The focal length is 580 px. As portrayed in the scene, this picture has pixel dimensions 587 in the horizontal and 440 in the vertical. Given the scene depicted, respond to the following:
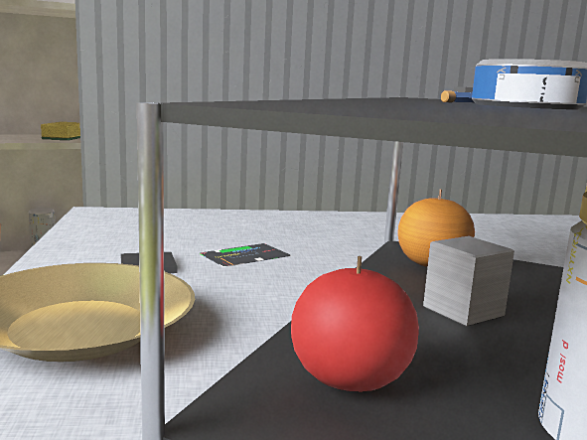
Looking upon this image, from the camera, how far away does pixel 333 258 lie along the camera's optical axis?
25.02 inches

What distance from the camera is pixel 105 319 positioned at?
43.7 cm

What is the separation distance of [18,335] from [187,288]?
124 millimetres

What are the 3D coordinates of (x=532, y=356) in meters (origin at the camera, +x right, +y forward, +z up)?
(0.165, 0.408, -0.094)

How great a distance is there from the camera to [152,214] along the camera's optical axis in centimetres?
26.1

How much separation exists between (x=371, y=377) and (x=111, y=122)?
2.373 ft

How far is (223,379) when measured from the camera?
351mm

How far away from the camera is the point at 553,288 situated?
0.552 metres

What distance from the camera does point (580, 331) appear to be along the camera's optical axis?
283mm

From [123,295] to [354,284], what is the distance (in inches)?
9.04

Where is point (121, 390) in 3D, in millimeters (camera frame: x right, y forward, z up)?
(-104, 346, -103)

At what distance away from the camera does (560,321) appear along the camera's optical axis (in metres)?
0.299

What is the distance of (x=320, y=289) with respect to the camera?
1.093ft

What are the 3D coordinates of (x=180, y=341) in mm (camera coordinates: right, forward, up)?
(-82, 416, -88)

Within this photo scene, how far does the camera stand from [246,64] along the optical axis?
92.6 centimetres
